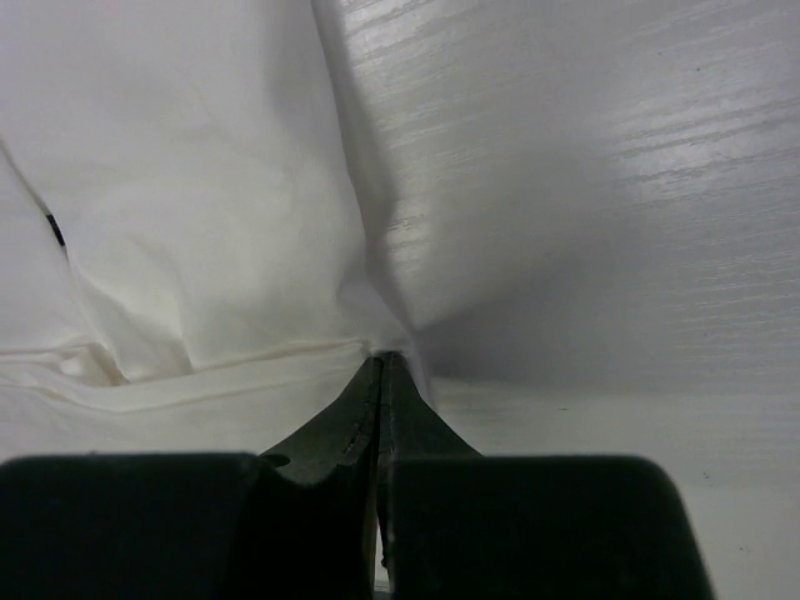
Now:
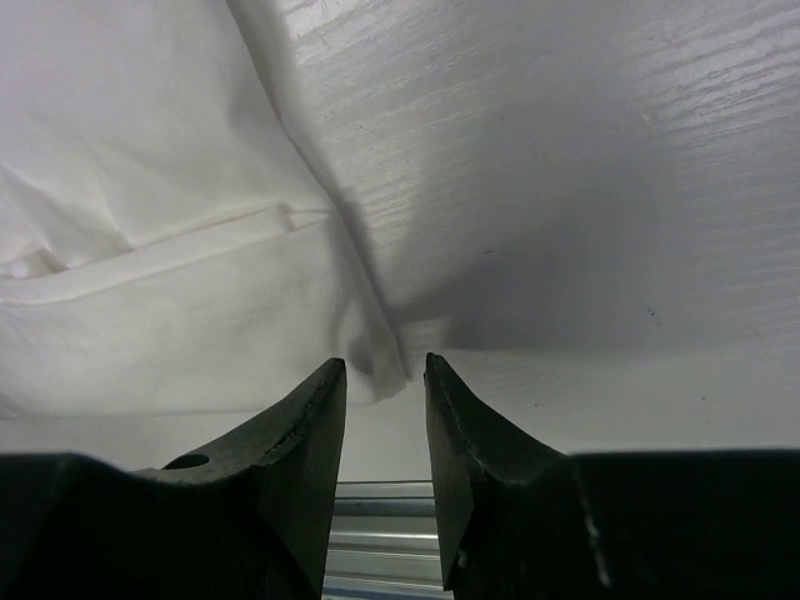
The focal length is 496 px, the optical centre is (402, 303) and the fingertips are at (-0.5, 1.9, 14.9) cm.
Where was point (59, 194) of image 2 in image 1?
[130, 304]
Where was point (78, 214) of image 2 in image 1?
[148, 327]
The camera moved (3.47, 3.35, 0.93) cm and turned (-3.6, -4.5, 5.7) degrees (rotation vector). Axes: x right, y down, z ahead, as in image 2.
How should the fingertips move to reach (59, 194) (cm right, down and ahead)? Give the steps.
Same point in image 1: (130, 304)
Lens distortion: small
Corrected for the turn = (130, 304) rotated by (3.6, 4.5, -5.7) degrees = (178, 298)
Shift in x = 178 - 59 = 119 px
Pixels from centre = 178 - 402 = -224 px
Depth = (focal length * move right - pixels from centre * move ahead) / shift = (496 * 3.47 - (-224) * 0.93) / 119 = (1721.12 - (-208.32)) / 119 = 1929.44 / 119 = 16.2 cm
Right of the camera: about -11.4 cm
Down from the camera: about -3.6 cm
From the fingertips = (right, down, depth) - fingertips = (-11.4, -3.6, 16.2) - (-0.5, 1.9, 14.9) = (-10.9, -5.5, 1.3) cm
If I closed now, would that point be between the fingertips? no
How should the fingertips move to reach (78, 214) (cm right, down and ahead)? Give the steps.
Same point in image 1: (148, 327)
Lens distortion: small
Corrected for the turn = (148, 327) rotated by (3.6, 4.5, -5.7) degrees = (198, 318)
Shift in x = 198 - 78 = 120 px
Pixels from centre = 198 - 402 = -204 px
Depth = (focal length * move right - pixels from centre * move ahead) / shift = (496 * 3.47 - (-204) * 0.93) / 120 = (1721.12 - (-189.72)) / 120 = 1910.84 / 120 = 15.9 cm
Right of the camera: about -10.6 cm
Down from the camera: about -2.9 cm
From the fingertips = (right, down, depth) - fingertips = (-10.6, -2.9, 15.9) - (-0.5, 1.9, 14.9) = (-10.1, -4.8, 1.0) cm
If I closed now, would that point be between the fingertips? no
